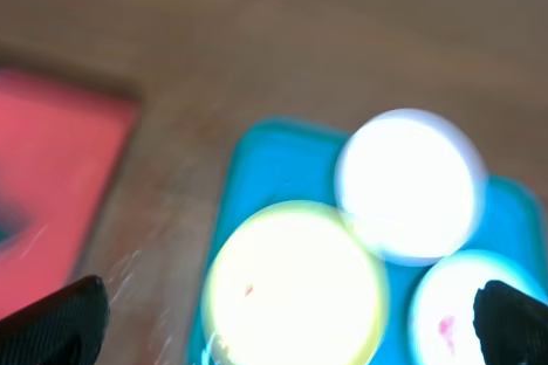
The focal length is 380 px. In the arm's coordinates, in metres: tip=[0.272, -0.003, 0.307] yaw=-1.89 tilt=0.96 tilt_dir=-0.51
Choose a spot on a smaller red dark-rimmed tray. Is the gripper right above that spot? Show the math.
Smaller red dark-rimmed tray: at (22, 173)
Where the gripper would land: (204, 342)
Error right in the image ≈ -0.200 m
Error up in the image ≈ 0.150 m
Image right, in the arm's axes = (cos(yaw), sin(yaw)) = (cos(-1.89), sin(-1.89)) = (-0.314, -0.949)
Image up, in the arm's axes = (-sin(yaw), cos(yaw)) = (0.949, -0.314)
Move = error right × image right + error up × image up = -0.200 × (-0.314, -0.949) + 0.150 × (0.949, -0.314) = (0.205, 0.143) m
New position = tip + move = (0.272, -0.003) + (0.205, 0.143) = (0.477, 0.140) m
Length of the move = √(0.205² + 0.143²) = 0.250 m
Lined up (within 0.02 m)? 0.250 ≥ 0.02, so no
